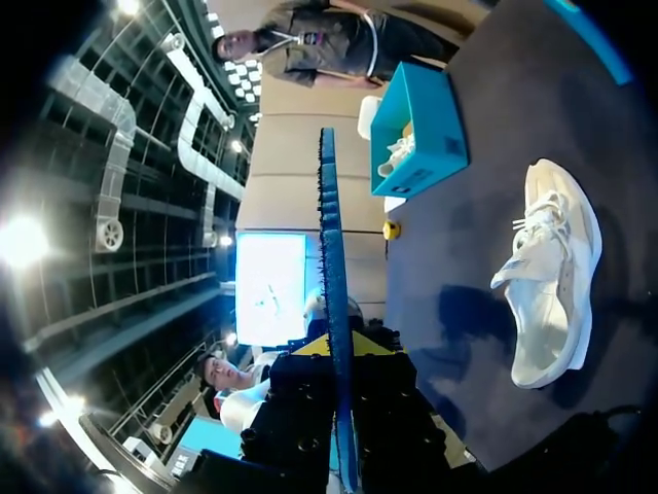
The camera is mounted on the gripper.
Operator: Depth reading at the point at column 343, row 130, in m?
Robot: Somewhere near 2.19 m.
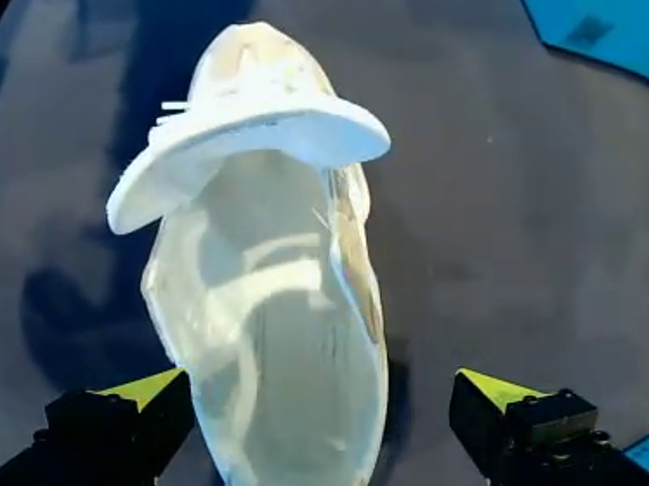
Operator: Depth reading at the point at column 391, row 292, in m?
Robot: Somewhere near 0.23 m.
